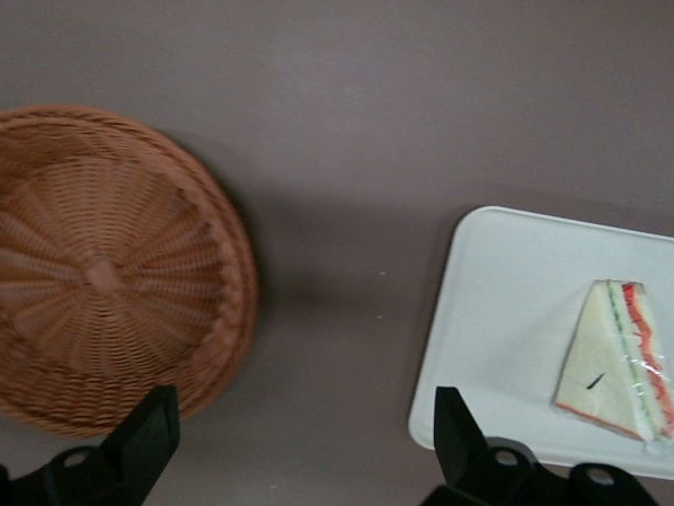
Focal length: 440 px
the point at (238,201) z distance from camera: 40.4 cm
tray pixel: (508,314)
